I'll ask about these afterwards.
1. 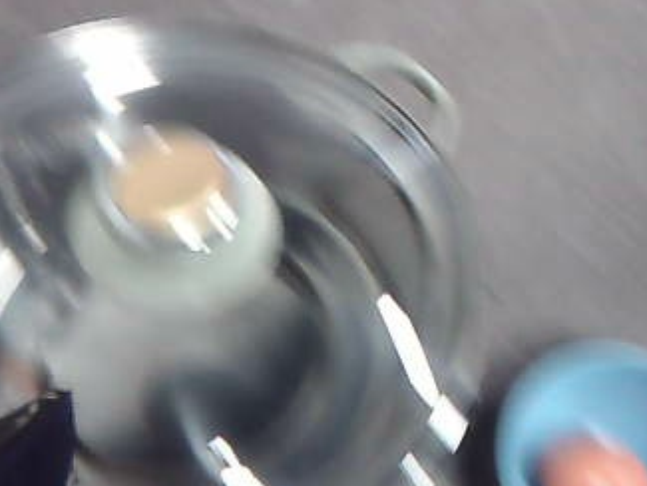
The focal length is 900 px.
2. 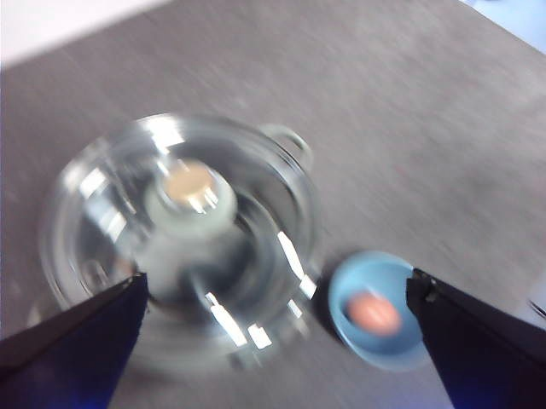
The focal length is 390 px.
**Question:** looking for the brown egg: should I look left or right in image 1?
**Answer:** right

